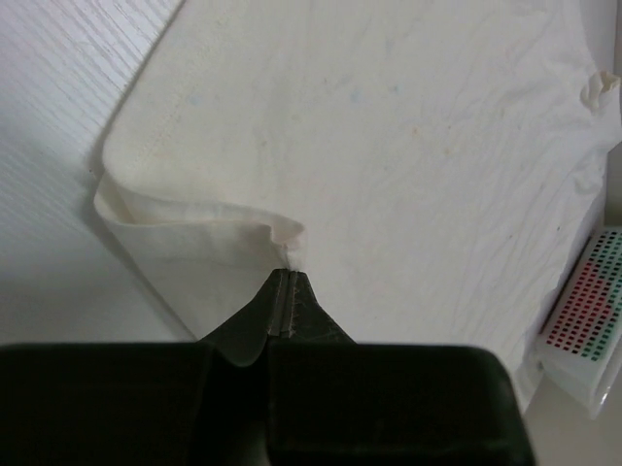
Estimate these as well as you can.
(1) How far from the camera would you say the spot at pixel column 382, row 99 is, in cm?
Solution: 23.8 cm.
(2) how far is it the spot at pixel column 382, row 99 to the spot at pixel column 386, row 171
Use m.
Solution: Just about 0.048 m.
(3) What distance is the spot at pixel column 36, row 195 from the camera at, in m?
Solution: Its depth is about 0.137 m.
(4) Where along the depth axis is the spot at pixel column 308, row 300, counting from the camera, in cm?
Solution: Approximately 10.9 cm.
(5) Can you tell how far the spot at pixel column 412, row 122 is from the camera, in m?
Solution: Around 0.265 m.
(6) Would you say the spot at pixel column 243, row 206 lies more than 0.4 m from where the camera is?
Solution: no
